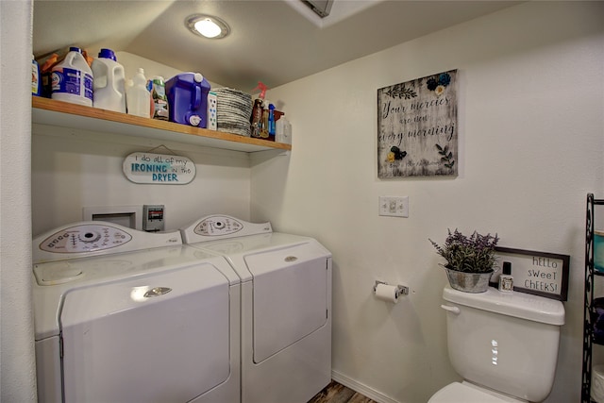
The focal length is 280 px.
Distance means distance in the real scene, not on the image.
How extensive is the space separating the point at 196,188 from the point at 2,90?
4.51 feet

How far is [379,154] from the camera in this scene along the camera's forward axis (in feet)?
5.35

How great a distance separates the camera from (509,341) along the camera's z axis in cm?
110

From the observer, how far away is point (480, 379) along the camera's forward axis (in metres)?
1.17

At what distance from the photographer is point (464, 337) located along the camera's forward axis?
120 cm

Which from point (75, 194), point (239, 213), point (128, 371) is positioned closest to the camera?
point (128, 371)

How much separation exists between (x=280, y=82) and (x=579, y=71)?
1.65 metres

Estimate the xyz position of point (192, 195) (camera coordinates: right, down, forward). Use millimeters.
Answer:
(-777, -40, 1965)

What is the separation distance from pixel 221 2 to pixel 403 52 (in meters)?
0.98

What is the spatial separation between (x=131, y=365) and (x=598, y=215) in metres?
1.83

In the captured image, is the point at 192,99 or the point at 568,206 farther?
the point at 192,99

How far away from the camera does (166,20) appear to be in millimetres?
1334

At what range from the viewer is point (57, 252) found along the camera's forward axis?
4.01 ft

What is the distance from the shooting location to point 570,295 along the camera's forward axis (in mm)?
1133

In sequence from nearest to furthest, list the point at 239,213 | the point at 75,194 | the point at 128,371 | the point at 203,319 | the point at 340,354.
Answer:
1. the point at 128,371
2. the point at 203,319
3. the point at 75,194
4. the point at 340,354
5. the point at 239,213

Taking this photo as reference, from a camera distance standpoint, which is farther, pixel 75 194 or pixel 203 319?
pixel 75 194

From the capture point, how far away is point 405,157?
1.54m

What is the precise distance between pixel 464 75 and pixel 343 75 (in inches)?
28.0

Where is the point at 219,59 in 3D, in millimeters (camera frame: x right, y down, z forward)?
(-520, -891, 1735)

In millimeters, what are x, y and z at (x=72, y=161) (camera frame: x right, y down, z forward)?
(-1225, -211, 1469)

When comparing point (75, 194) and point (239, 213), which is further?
point (239, 213)

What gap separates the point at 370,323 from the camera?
1715 millimetres

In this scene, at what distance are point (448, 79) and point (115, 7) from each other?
5.14ft
